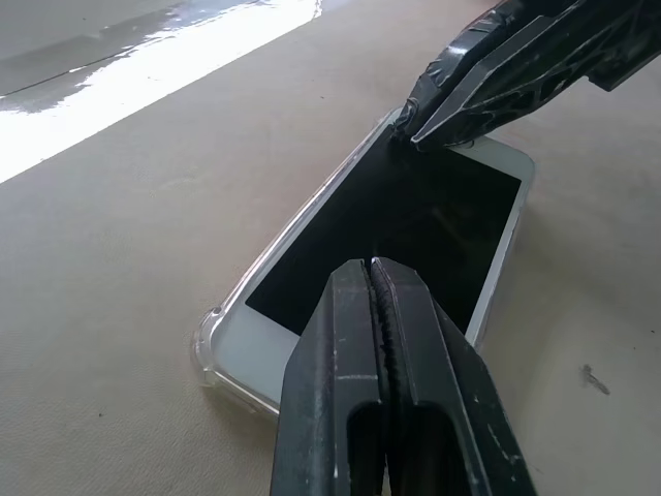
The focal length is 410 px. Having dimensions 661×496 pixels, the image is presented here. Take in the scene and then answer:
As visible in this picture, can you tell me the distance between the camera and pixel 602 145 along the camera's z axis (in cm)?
18.9

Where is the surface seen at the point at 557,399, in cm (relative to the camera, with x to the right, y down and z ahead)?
(5.8, 3.8, 10.3)

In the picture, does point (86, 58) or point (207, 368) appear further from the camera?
point (86, 58)

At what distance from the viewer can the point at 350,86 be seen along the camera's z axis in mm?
183

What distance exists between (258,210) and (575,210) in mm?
119

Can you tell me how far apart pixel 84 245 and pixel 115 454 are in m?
0.055

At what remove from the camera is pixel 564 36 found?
11.3 cm

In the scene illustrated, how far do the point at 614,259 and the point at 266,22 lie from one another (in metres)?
0.194

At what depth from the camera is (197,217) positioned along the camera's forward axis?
0.120m

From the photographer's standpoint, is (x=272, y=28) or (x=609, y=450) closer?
(x=609, y=450)

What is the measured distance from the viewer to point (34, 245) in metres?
0.104

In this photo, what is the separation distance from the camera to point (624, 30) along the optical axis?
4.37 inches

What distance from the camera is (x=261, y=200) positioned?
12.8cm

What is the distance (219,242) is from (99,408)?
50 millimetres

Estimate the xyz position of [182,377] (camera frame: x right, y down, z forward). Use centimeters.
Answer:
(-3.3, 2.9, 9.1)

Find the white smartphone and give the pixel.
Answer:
(413, 222)

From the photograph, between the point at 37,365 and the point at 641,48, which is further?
the point at 641,48

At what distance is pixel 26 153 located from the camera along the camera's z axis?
0.124 m
